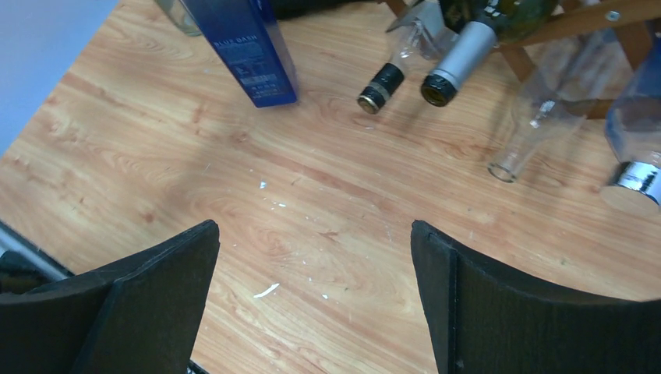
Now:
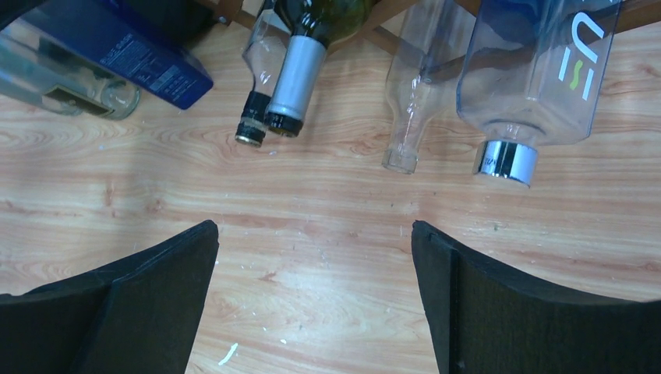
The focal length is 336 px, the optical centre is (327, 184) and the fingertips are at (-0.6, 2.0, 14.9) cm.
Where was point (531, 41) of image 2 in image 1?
out of view
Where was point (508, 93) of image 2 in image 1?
out of view
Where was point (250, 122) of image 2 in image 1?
[378, 88]
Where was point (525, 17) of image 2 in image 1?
out of view
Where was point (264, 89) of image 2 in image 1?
[400, 63]
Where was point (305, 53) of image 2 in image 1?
[479, 38]
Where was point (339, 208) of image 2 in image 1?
[418, 196]
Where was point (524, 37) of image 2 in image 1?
out of view
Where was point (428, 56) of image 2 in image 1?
[560, 89]
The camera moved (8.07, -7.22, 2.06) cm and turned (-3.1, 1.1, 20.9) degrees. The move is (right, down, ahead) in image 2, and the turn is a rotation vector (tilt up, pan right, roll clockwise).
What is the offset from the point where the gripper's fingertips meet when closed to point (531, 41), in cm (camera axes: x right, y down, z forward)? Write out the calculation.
Match in image 1: out of view, so can't triangulate
Estimated depth ≈ 18.4 cm
Right of the camera ≈ 11.3 cm
Down from the camera ≈ -8.0 cm
Offset = (right, down, depth) − fingertips = (11.3, -8.0, 18.4) − (-0.6, 2.0, 14.9) = (11.9, -10.0, 3.5) cm
Would the fingertips close on that exact spot? no
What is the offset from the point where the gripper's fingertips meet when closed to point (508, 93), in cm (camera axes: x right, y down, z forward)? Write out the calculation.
Match in image 1: out of view, so can't triangulate
Estimated depth ≈ 18.5 cm
Right of the camera ≈ 10.1 cm
Down from the camera ≈ -5.1 cm
Offset = (right, down, depth) − fingertips = (10.1, -5.1, 18.5) − (-0.6, 2.0, 14.9) = (10.7, -7.1, 3.6) cm
Would the fingertips close on that exact spot? no
